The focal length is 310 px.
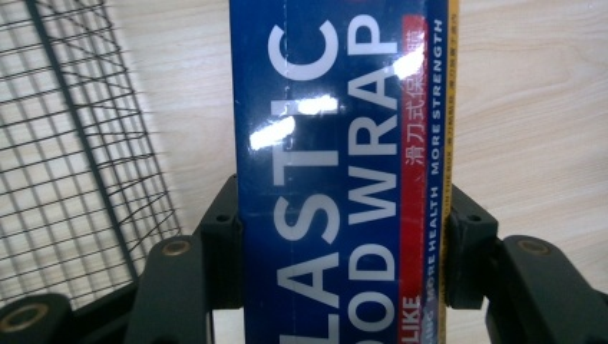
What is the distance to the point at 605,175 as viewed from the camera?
245 millimetres

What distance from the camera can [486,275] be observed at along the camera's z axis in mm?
72

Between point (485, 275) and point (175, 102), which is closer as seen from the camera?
point (485, 275)

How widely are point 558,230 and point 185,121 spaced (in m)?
0.29

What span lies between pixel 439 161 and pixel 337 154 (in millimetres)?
24

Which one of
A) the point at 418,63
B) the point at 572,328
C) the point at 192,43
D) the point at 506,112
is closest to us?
the point at 572,328

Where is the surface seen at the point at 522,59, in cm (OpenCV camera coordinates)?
(15.5, -8.0, 22.0)

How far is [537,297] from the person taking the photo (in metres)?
0.05

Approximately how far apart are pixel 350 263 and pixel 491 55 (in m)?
0.21

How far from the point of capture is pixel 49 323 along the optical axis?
2.10 inches

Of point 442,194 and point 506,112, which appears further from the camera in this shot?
point 506,112

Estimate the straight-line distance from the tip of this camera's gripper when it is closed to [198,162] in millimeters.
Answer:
119

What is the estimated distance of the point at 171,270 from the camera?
0.06 metres

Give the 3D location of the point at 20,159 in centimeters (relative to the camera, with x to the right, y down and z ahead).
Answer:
(-17.5, -0.8, 19.0)

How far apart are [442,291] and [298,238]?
3.8 cm

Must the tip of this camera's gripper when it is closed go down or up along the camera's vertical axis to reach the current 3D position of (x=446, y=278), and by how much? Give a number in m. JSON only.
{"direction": "down", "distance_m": 0.019}

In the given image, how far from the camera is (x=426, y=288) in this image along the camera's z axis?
0.246 ft

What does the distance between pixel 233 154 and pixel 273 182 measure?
13.6 centimetres

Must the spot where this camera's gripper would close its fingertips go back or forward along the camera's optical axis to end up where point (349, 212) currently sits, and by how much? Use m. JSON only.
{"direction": "back", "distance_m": 0.041}

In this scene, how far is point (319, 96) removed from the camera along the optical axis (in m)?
0.07

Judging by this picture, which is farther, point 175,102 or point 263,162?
point 175,102

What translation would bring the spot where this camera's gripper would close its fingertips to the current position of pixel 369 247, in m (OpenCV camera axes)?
(0.006, 0.010, -0.040)

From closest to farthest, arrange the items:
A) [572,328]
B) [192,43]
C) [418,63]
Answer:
[572,328]
[418,63]
[192,43]

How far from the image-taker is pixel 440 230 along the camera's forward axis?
75 mm

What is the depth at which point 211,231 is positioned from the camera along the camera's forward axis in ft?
0.24

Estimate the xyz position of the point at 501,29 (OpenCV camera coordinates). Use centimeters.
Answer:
(13.7, -9.9, 21.4)
